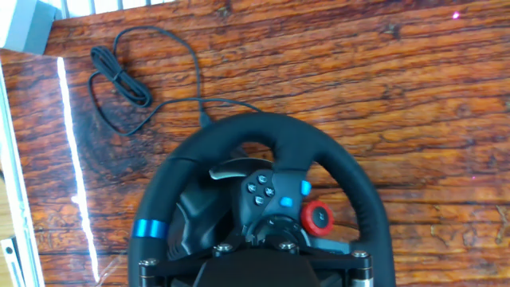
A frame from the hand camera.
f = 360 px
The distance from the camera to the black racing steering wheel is 14.6 inches.
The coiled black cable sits 19.1 inches from the camera.
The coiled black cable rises 0.9 inches from the work surface.
